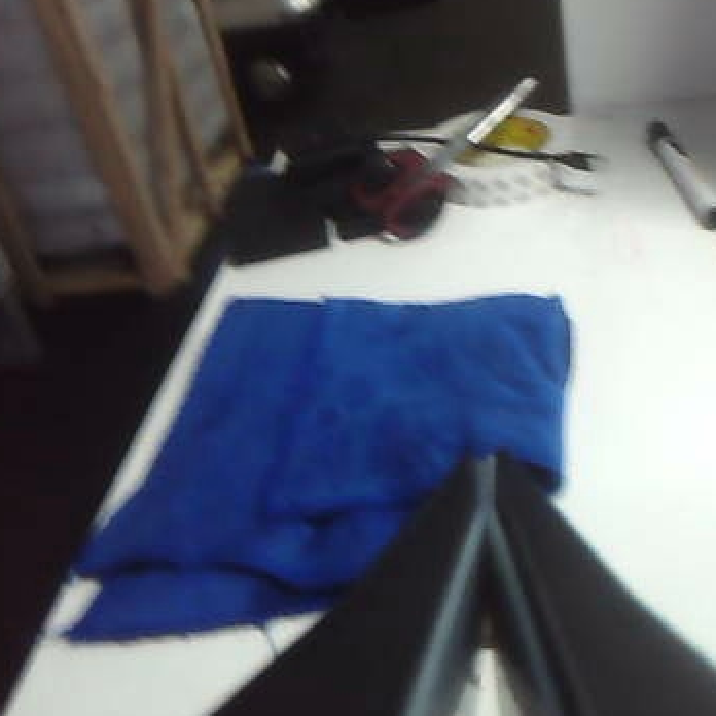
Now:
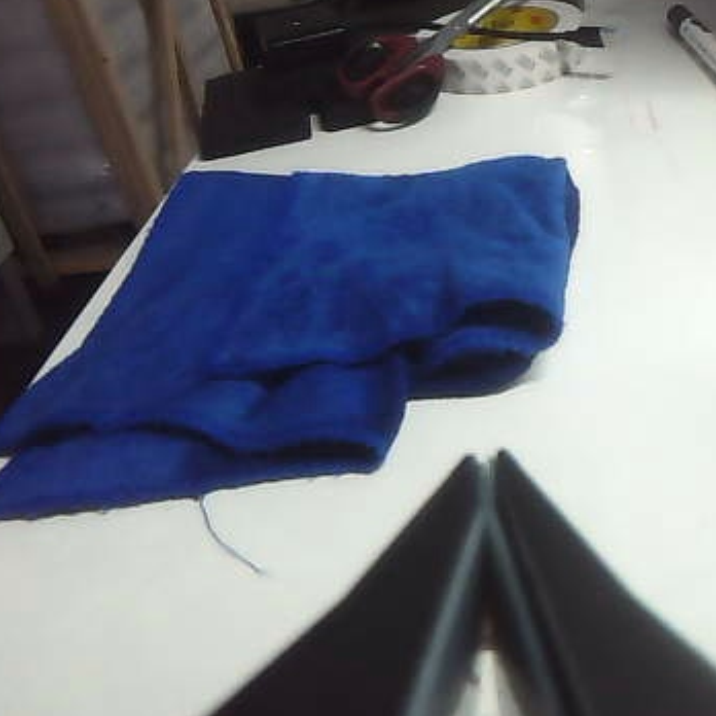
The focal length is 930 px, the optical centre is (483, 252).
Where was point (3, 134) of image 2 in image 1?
[1, 160]
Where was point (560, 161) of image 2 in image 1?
[556, 301]
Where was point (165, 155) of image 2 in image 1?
[160, 180]
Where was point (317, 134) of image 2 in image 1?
[336, 244]
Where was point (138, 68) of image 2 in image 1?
[133, 95]
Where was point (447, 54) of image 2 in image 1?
[451, 170]
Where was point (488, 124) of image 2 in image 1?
[490, 241]
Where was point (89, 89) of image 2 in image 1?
[86, 117]
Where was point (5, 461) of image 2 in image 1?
[97, 589]
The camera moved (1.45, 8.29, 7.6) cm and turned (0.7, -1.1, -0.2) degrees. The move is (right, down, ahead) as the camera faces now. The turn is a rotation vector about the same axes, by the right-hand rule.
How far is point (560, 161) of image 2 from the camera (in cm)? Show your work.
Match in image 1: (556, 301)
Lens distortion: small
With the camera's turn undone = (556, 301) rotated by (-0.7, 1.1, 0.2) degrees = (574, 313)
Shift in y = 313 - 161 = 152 px
Pixels from centre = 313 - 252 = 61 px
Depth = (focal length * move down - pixels from centre * move ahead) / shift = (930 * 8.29 - 61 * 7.6) / 152 = (7709.7 - 463.6) / 152 = 7246.1 / 152 = 47.7 cm
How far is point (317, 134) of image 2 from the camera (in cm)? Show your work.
Match in image 1: (336, 244)
Lens distortion: small
With the camera's turn undone = (336, 244) rotated by (-0.7, 1.1, 0.2) degrees = (354, 255)
Shift in y = 255 - 134 = 121 px
Pixels from centre = 255 - 252 = 3 px
Depth = (focal length * move down - pixels from centre * move ahead) / shift = (930 * 8.29 - 3 * 7.6) / 121 = (7709.7 - 22.8) / 121 = 7686.9 / 121 = 63.5 cm
